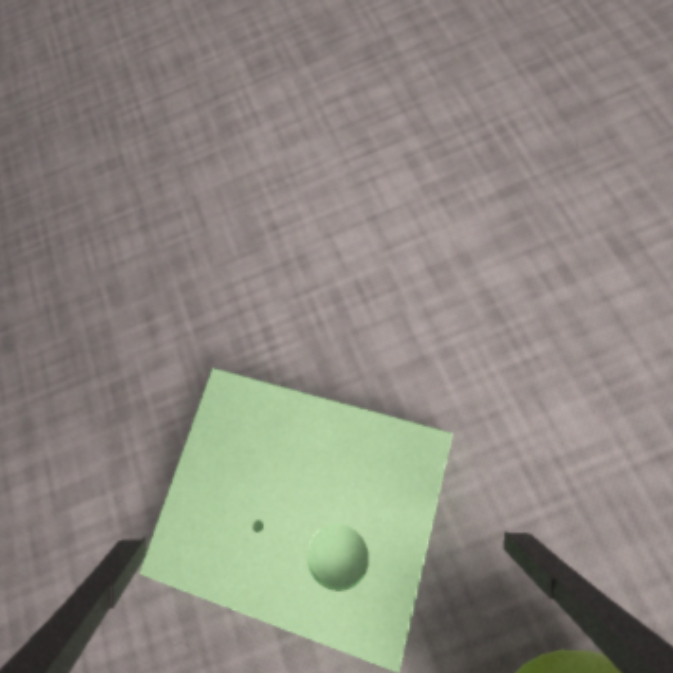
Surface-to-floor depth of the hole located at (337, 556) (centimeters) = 0.7
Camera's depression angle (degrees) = 70
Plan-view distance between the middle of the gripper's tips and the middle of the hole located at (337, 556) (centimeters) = 0.7
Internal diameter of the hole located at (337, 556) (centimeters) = 2.2
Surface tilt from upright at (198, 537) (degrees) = 90
